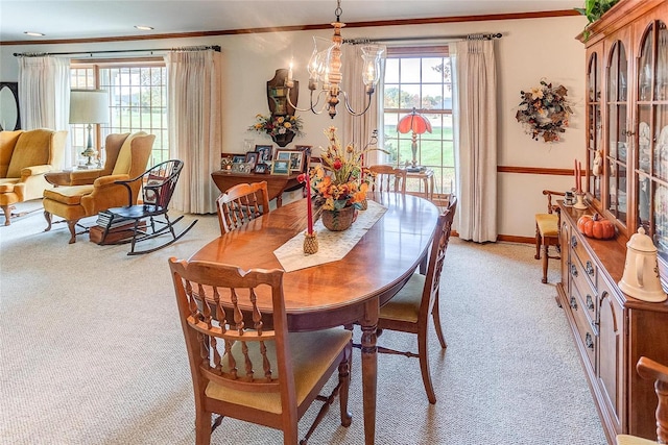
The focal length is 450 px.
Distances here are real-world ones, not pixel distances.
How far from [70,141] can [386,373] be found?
21.6 ft

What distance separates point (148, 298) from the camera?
3369 mm

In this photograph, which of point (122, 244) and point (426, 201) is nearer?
point (426, 201)

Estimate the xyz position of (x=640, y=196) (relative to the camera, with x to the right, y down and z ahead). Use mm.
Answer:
(1372, -117, 2014)

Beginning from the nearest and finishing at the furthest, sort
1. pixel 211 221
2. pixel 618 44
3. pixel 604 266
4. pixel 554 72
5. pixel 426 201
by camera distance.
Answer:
pixel 604 266
pixel 618 44
pixel 426 201
pixel 554 72
pixel 211 221

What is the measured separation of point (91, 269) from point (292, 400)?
3.29 metres

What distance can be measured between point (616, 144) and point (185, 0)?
12.9 ft

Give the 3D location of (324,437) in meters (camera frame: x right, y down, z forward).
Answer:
(-0.04, 0.91, 1.90)

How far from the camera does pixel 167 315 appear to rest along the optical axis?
3080 mm

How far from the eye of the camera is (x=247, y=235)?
2.35 metres

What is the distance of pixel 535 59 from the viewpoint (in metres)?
4.56

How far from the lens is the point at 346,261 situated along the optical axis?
1.94 m

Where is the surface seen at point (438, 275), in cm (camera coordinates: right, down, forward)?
(54, 27, 230)

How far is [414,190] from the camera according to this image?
17.7 ft

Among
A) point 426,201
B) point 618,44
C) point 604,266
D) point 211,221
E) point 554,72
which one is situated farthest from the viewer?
point 211,221

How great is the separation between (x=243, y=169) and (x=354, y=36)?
2.03 meters

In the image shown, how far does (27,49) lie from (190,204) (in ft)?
11.9

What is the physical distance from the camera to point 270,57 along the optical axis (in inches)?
219

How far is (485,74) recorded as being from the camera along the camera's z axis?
4.63 metres

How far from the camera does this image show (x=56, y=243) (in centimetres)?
473

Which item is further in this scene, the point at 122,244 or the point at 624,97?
the point at 122,244

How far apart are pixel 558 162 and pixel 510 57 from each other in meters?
1.19
